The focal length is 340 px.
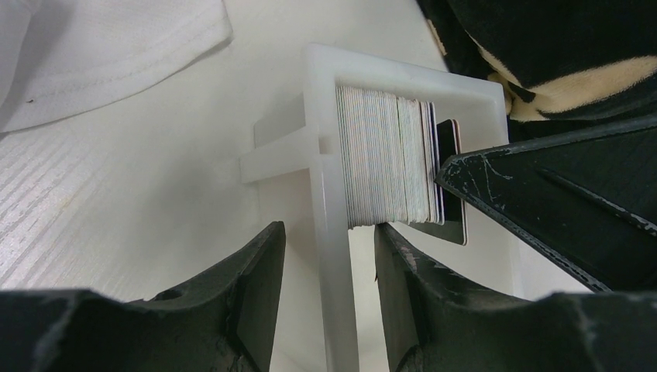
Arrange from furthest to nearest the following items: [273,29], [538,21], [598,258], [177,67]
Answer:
[538,21] → [273,29] → [177,67] → [598,258]

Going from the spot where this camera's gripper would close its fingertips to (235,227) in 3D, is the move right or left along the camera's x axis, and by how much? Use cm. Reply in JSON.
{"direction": "left", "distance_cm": 4.8}

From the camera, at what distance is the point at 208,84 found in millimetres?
168

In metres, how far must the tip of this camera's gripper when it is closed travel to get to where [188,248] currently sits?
0.068

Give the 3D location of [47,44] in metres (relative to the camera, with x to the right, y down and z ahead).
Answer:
(-0.112, -0.056, 0.130)

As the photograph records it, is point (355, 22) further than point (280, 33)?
Yes

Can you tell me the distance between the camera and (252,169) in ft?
0.526

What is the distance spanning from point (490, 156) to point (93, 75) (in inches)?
6.47

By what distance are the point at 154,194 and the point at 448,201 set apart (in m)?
0.132

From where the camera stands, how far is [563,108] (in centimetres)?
24.7

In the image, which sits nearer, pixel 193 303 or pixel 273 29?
pixel 193 303

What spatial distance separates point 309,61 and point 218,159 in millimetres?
80

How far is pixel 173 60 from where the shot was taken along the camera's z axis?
0.156m

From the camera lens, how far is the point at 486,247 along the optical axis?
202mm

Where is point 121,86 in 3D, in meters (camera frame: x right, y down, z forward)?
(-0.093, -0.044, 0.145)

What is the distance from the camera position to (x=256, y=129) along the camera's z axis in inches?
7.05

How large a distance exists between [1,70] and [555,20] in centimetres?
27.9

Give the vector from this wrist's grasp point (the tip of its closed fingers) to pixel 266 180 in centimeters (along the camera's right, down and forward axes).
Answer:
(-3.2, -2.2, 2.0)

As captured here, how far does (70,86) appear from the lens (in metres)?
0.134

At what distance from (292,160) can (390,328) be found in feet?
0.221

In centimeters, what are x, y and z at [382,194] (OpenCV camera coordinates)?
(1.9, 0.3, 12.9)

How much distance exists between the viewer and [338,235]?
0.366ft

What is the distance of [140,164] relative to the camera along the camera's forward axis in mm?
149

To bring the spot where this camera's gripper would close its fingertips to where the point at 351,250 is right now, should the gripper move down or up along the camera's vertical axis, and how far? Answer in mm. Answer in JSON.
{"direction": "down", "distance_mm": 21}

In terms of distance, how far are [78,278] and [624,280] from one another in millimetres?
195

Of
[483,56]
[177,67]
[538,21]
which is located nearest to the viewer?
[177,67]

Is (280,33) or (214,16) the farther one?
(280,33)
